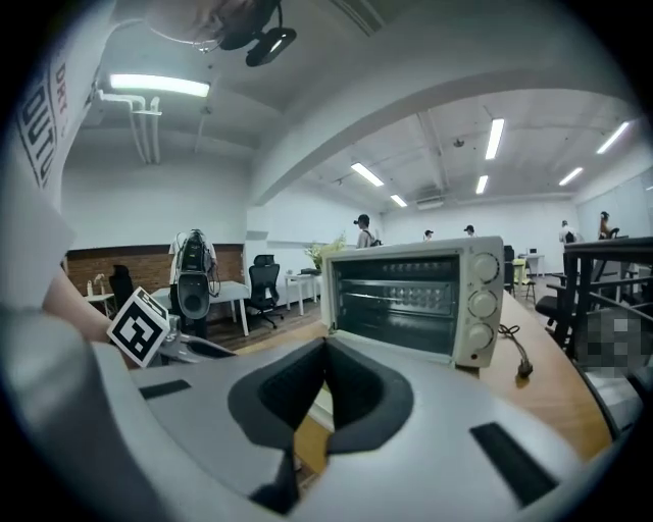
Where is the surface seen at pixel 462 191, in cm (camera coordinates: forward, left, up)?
(392.8, -443.8, 233.5)

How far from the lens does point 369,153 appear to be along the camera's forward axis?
3.054 meters

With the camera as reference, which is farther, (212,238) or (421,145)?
(421,145)

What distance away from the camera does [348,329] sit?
0.439m

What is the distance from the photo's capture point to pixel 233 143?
1.980m

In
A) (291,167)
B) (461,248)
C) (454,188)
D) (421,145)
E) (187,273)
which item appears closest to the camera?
(461,248)

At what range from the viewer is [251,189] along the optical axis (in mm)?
2542

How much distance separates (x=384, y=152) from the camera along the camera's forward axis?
3009mm

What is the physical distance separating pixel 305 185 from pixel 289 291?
8.498ft

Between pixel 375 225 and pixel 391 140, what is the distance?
356.2 cm

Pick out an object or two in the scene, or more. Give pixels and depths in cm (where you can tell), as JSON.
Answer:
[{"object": "white toaster oven", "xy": [414, 297]}, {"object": "stand", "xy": [190, 290], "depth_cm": 135.7}]

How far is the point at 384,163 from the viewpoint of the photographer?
3447 mm

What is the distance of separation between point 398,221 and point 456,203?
221.8 centimetres

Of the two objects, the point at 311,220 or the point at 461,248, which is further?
the point at 311,220

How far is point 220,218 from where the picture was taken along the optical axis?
7.651ft

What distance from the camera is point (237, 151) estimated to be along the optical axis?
2.265 meters

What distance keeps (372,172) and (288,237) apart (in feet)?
7.736

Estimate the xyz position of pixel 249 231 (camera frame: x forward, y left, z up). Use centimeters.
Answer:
(251.5, 143.4, 51.0)
